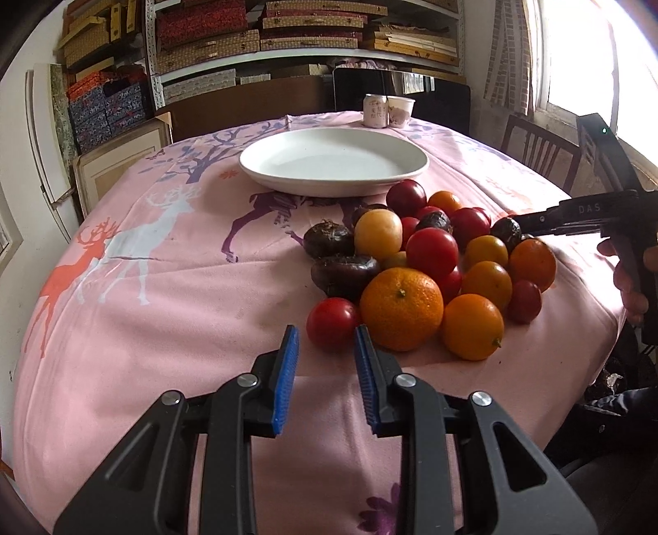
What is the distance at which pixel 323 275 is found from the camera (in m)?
0.15

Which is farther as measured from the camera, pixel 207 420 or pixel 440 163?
pixel 440 163

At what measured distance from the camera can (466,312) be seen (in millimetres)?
115

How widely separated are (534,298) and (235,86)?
1.41 meters

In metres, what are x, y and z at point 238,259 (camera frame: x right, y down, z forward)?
(-0.073, -0.010, 0.205)

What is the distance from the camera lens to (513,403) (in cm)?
9.3

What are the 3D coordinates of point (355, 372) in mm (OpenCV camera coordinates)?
(16, 52, 123)

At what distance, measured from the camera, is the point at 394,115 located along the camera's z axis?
0.55 metres

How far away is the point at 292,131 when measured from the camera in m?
0.39

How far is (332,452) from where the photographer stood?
9.1cm

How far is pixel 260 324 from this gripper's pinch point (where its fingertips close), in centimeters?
4.8

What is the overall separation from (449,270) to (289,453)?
13.2 centimetres

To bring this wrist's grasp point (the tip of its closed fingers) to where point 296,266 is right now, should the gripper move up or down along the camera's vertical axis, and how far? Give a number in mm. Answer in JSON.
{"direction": "up", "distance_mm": 39}

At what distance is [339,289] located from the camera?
14.8 centimetres

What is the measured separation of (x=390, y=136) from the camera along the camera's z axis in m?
0.38

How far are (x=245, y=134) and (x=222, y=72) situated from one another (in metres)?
0.84

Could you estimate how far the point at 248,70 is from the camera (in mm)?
1002

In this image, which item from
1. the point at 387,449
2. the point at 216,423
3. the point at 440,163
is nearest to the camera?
the point at 216,423

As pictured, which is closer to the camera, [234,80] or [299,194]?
[299,194]

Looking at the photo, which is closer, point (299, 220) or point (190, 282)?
point (190, 282)

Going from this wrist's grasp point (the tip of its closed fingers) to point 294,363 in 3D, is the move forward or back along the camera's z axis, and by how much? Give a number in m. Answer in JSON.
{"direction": "back", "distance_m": 0.027}

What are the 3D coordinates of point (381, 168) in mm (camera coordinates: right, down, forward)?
(78, -147, 334)

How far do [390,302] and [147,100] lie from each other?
1.55 m

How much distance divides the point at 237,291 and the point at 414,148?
0.32 meters

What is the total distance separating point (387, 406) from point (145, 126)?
1444mm

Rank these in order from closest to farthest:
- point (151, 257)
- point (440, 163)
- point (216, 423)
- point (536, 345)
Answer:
point (216, 423)
point (536, 345)
point (151, 257)
point (440, 163)

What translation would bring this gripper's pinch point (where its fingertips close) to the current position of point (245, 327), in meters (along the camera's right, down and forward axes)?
(-0.051, 0.001, 0.022)
